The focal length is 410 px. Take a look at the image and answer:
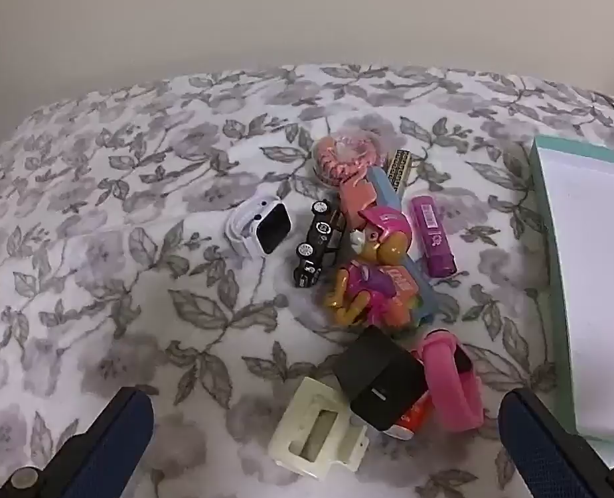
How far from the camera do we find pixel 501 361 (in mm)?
242

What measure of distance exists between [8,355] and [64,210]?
0.191 meters

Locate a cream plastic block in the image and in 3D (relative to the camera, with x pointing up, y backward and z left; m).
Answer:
[319, 434], at (-0.102, -0.209, -0.006)

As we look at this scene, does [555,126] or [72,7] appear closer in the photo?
[555,126]

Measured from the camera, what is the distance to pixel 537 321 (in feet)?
0.838

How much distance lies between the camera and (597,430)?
7.60 inches

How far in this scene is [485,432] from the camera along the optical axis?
21.3 cm

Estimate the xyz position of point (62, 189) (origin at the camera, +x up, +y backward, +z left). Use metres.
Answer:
(0.080, -0.453, 0.313)

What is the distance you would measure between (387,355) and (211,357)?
0.430ft

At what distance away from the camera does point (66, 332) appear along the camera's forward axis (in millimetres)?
305

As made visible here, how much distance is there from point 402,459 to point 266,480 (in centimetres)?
8.2

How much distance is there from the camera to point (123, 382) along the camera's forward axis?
0.268m

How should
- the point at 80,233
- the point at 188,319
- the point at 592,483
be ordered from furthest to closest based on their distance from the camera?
the point at 80,233
the point at 188,319
the point at 592,483

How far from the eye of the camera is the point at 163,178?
16.77 inches

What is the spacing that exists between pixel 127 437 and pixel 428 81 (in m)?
0.526

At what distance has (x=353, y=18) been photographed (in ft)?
1.682

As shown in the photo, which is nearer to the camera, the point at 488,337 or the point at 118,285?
the point at 488,337

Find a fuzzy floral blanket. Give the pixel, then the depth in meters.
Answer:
(61,282), 0.345 meters

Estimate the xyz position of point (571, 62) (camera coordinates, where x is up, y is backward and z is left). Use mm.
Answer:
(282, -462, -381)
